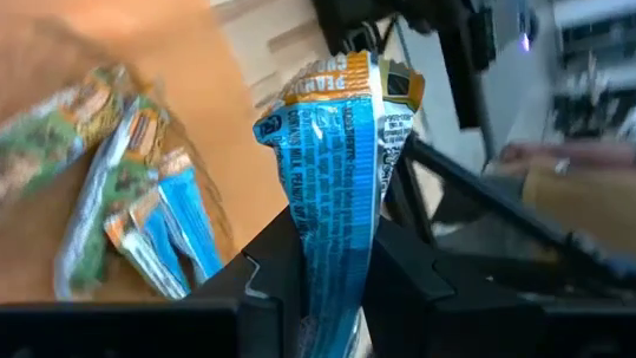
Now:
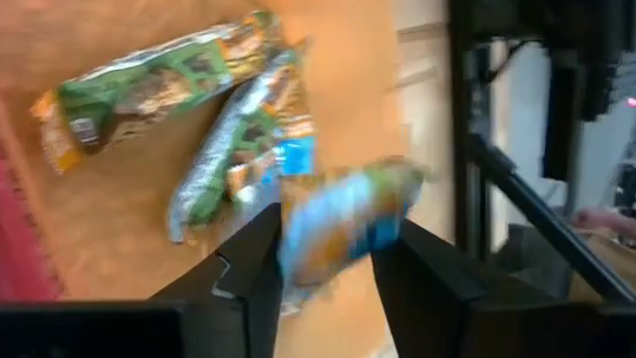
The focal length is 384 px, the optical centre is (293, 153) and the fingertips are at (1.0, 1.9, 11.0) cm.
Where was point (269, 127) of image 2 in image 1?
[141, 171]
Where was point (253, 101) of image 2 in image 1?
[117, 151]
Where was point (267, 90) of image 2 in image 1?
[128, 138]
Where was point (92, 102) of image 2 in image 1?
out of view
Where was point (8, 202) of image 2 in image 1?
out of view
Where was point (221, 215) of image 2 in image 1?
[112, 268]
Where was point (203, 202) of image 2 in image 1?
[89, 260]
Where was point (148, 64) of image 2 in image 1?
out of view
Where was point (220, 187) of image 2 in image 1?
[101, 242]
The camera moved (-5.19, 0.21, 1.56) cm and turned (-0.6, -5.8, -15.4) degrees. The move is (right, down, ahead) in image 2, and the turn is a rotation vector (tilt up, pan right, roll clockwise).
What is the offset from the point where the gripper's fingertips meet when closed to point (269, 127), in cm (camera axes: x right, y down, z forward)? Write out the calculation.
In image 1: (141, 171)
Lens distortion: small
Without the rotation = (141, 171) rotated by (0.6, 5.8, 15.4) degrees = (185, 132)
Shift in x = 185 − 269 = -84 px
Pixels from centre = 185 − 293 = -108 px
Depth = (focal length × move right − pixels from centre × move ahead) ÷ shift = (384 × (-5.19) − (-108) × 1.56) ÷ (-84) = (-1992.96 − (-168.48)) ÷ (-84) = -1824.48 ÷ (-84) = 21.7 cm
Right of the camera = (x − centre x) × depth ÷ focal length = (269 − 293) × 21.7 ÷ 384 = -1.4 cm
Down from the camera = (y − centre y) × depth ÷ focal length = (127 − 153) × 21.7 ÷ 384 = -1.5 cm
From the fingertips = (right, down, depth) − fingertips = (-1.4, -1.5, 21.7) − (1.0, 1.9, 11.0) = (-2.4, -3.4, 10.7) cm
Between the fingers? no
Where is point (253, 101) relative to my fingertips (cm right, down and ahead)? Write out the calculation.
In image 1: (117, 151)
Lens distortion: small
Without the rotation = (117, 151) rotated by (0.6, 5.8, 15.4) degrees = (169, 107)
Shift in x = 169 − 253 = -84 px
Pixels from centre = 169 − 293 = -124 px
Depth = (focal length × move right − pixels from centre × move ahead) ÷ shift = (384 × (-5.19) − (-124) × 1.56) ÷ (-84) = (-1992.96 − (-193.44)) ÷ (-84) = -1799.52 ÷ (-84) = 21.4 cm
Right of the camera = (x − centre x) × depth ÷ focal length = (253 − 293) × 21.4 ÷ 384 = -2.2 cm
Down from the camera = (y − centre y) × depth ÷ focal length = (101 − 153) × 21.4 ÷ 384 = -2.9 cm
From the fingertips = (right, down, depth) − fingertips = (-2.2, -2.9, 21.4) − (1.0, 1.9, 11.0) = (-3.2, -4.8, 10.4) cm
Between the fingers? no
